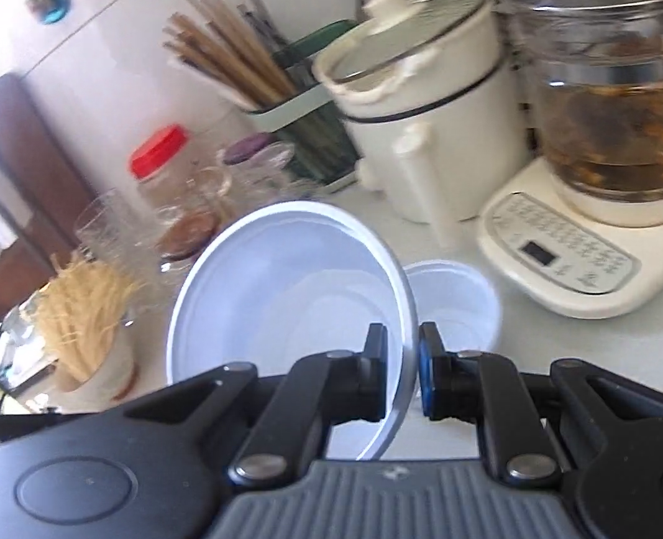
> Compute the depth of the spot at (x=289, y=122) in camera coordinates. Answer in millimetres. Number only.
512
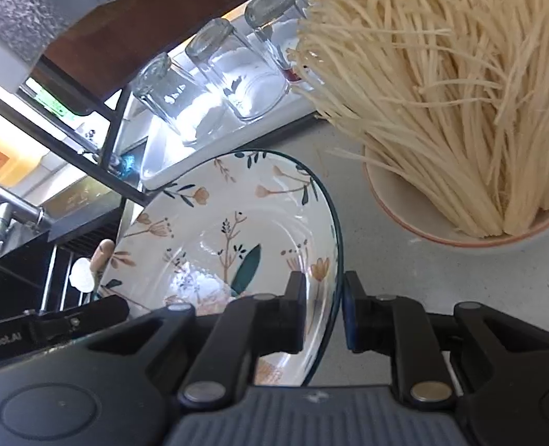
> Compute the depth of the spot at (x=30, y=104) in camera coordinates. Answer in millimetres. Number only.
367
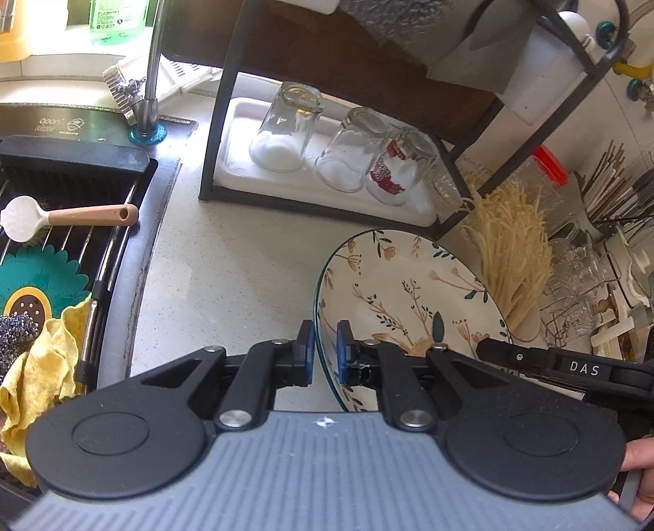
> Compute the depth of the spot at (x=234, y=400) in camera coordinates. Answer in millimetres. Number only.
65
